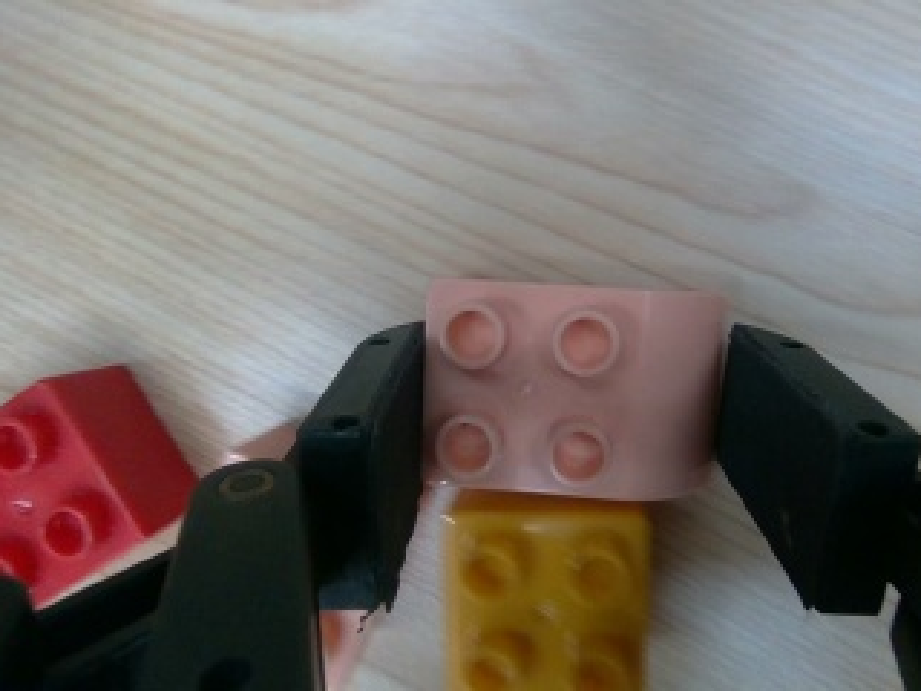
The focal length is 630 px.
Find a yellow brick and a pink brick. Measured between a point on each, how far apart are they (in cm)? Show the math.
Yellow brick: at (548, 606), depth ≈ 8.4 cm
Pink brick: at (571, 390), depth ≈ 8.7 cm
Gap across the image ≈ 2.9 cm
Depth gap = 8.7 − 8.4 = 0.3 cm
Straight-line distance = √(gap across the image² + depth gap²) = √(2.9² + 0.3²) = 2.9 cm
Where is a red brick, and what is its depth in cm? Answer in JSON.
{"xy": [44, 476], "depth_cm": 10.3}
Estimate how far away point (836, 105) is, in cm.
10.3
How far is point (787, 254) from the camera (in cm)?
10.6
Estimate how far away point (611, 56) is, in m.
0.106
